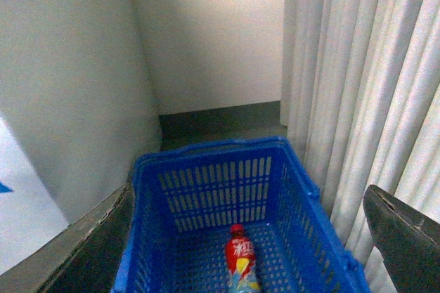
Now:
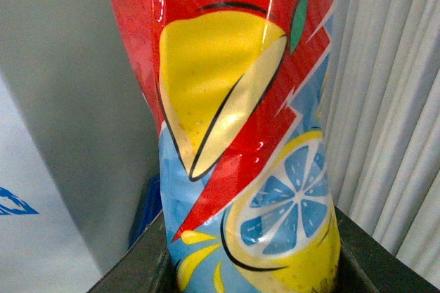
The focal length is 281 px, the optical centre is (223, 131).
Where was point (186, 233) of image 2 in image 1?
moved
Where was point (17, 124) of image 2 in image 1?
out of view
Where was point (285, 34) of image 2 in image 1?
moved
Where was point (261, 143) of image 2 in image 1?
moved
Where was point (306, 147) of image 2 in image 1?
moved
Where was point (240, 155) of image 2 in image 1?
moved
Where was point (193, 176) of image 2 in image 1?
moved
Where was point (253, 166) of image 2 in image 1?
moved
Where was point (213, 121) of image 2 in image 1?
moved
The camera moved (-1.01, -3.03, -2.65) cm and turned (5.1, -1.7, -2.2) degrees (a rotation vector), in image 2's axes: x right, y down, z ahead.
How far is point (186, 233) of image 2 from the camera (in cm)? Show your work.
Match in image 1: it moved, so can't triangulate
Depth ≈ 6.6 cm
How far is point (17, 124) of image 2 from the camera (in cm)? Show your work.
Match in image 1: out of view, so can't triangulate
Depth ≈ 25.2 cm
